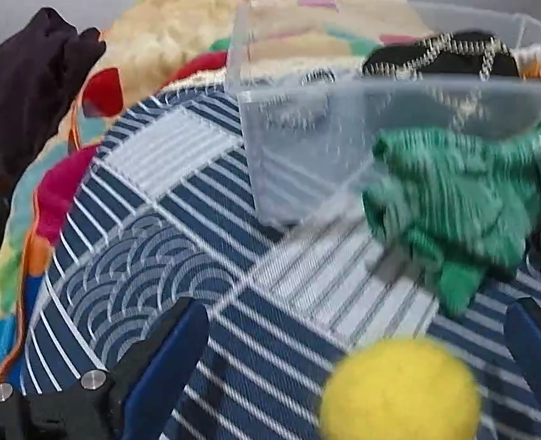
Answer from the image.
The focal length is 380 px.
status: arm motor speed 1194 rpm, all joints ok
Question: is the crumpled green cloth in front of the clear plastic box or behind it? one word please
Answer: front

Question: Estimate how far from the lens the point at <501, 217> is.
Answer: About 13.8 cm.

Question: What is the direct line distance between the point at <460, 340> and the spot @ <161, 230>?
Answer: About 14.4 cm.

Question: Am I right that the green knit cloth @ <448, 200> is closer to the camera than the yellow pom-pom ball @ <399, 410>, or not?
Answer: No.

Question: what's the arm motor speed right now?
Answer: 1194 rpm

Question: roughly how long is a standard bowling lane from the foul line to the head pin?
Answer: it's about 60 feet, or roughly 18 meters.

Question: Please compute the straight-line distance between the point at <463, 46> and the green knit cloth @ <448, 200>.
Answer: About 13.5 cm.

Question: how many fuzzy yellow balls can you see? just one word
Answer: one

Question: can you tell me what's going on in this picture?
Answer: a gripper is reaching over a navy and white patterned cloth with a fuzzy yellow ball, a crumpled green cloth and a clear plastic box on it.

